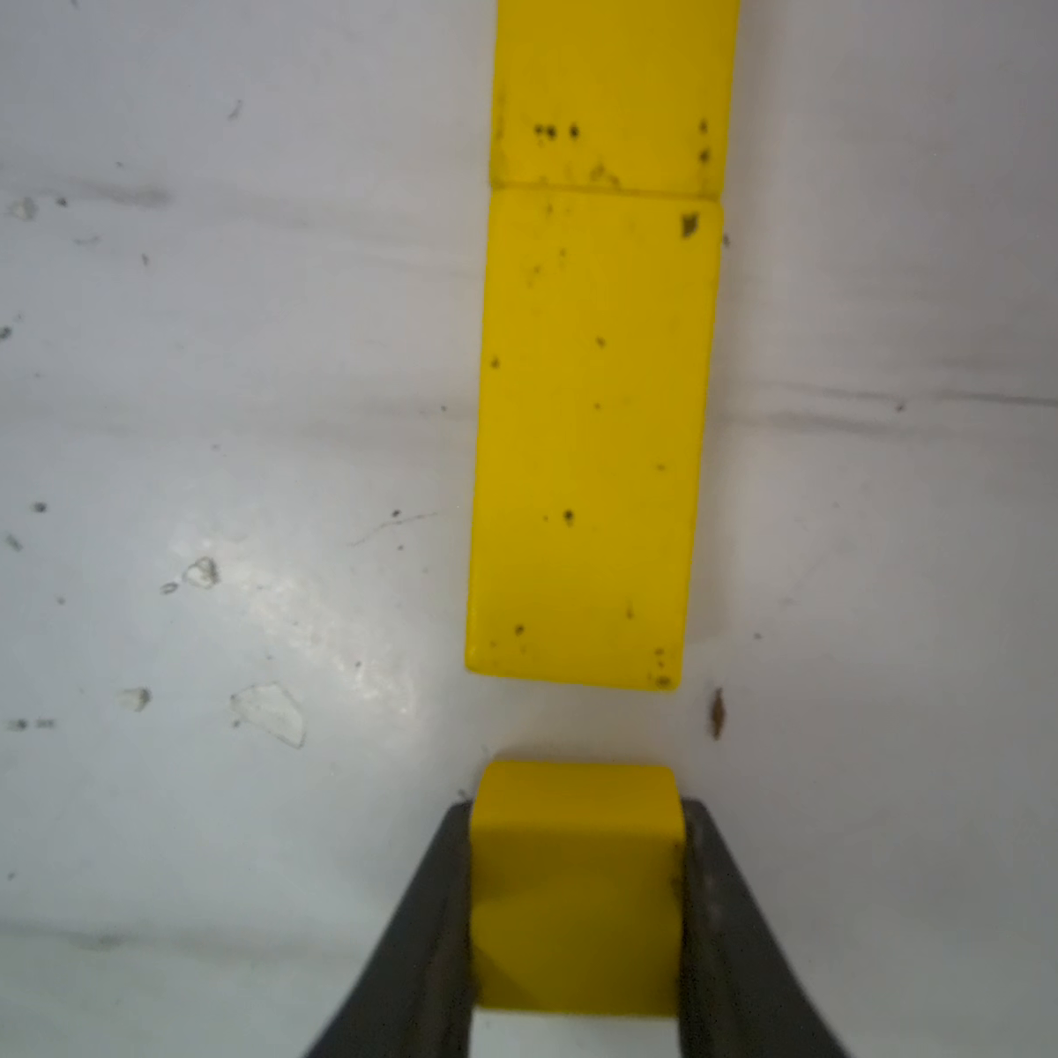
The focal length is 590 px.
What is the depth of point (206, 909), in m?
0.101
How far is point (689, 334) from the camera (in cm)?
7.5
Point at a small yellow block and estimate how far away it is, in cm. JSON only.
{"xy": [610, 115], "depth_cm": 7.3}
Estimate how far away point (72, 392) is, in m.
0.092
